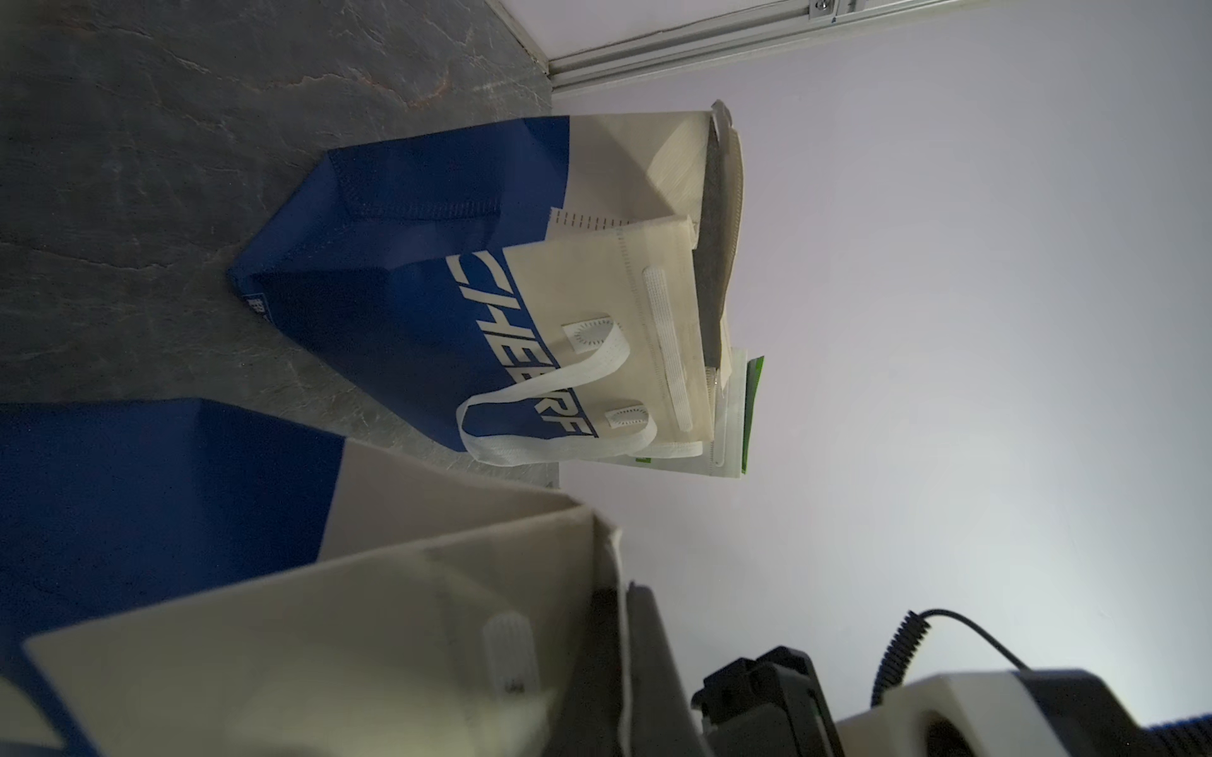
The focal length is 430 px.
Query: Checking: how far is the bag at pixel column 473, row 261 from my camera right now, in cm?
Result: approximately 19.3 centimetres
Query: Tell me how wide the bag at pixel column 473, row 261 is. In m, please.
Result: approximately 0.268 metres
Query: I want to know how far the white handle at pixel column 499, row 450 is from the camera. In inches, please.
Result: approximately 12.3 inches
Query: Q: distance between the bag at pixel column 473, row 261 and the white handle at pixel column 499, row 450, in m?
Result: approximately 0.157 metres
